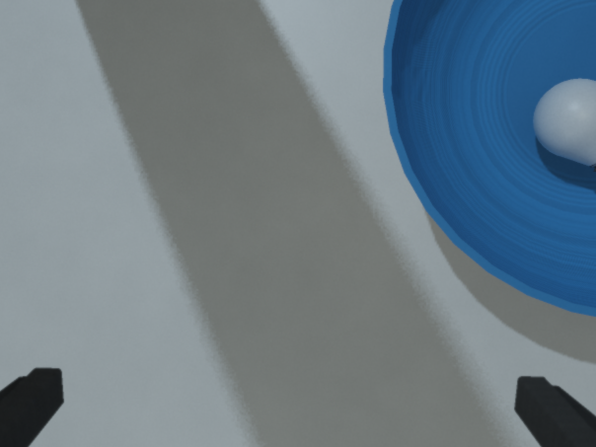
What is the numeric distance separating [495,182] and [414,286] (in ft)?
0.19

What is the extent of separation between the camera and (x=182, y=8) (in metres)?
0.26

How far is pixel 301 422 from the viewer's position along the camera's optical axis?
0.824 feet

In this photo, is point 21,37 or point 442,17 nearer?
point 442,17

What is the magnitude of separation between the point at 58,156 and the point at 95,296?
7.1 centimetres

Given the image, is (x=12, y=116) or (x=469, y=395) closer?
(x=469, y=395)

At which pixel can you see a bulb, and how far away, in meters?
(580, 125), 0.197 meters

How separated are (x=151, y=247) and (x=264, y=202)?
0.06 meters

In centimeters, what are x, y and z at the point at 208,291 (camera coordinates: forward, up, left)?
(25.8, -3.2, 4.2)

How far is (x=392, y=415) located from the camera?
0.24 m

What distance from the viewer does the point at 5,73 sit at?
27.3 cm

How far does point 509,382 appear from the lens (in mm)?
236

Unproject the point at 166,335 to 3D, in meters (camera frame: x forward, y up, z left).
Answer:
(0.261, -0.054, 0.063)

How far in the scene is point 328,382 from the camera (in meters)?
0.25

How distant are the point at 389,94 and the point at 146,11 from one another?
13.6cm

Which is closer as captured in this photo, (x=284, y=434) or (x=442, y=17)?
(x=442, y=17)

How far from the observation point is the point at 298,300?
0.25m

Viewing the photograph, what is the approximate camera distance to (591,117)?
7.72 inches
